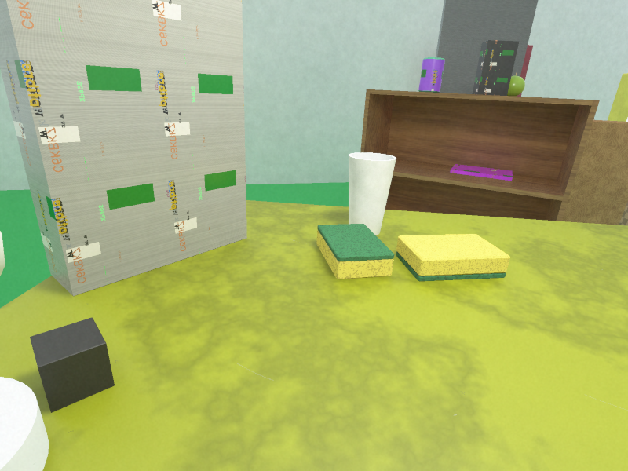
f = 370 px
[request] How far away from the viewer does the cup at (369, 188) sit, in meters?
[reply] The camera depth at the cup at (369, 188) is 0.492 m.
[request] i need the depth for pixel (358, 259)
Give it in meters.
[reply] The distance between the camera and pixel (358, 259) comes out to 0.395 m.
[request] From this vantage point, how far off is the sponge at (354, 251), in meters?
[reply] In this image, the depth of the sponge at (354, 251) is roughly 0.404 m.
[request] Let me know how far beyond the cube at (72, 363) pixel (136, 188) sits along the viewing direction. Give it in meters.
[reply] Depth-wise, pixel (136, 188) exceeds the cube at (72, 363) by 0.140 m.
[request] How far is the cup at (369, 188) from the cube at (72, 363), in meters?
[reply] The distance of the cup at (369, 188) from the cube at (72, 363) is about 0.376 m.
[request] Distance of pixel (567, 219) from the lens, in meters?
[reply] Along the camera's viewing axis, pixel (567, 219) is 1.438 m out.
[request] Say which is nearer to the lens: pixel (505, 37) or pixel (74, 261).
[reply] In the comparison between pixel (505, 37) and pixel (74, 261), the closer to the camera is pixel (74, 261).
